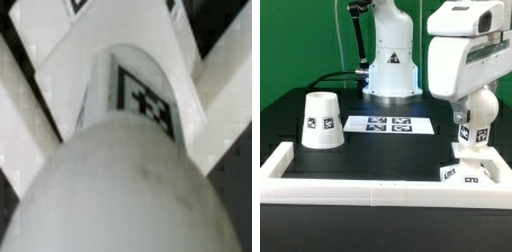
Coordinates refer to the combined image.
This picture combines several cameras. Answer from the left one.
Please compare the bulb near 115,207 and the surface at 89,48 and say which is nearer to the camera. the bulb near 115,207
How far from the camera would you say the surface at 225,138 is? approx. 18.4 cm
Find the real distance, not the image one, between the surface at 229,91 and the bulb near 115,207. approx. 13.7 cm
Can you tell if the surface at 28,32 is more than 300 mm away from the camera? no
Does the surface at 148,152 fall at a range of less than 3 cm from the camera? no
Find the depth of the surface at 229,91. approx. 17.8 cm
